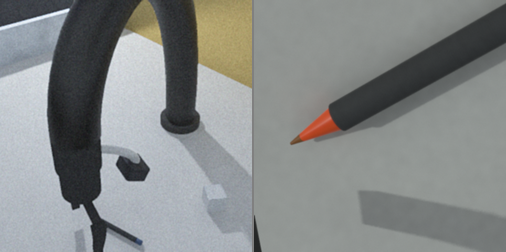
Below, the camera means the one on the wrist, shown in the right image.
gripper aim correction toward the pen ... Left 0.1 cm, up 4.6 cm
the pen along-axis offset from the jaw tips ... 1.3 cm
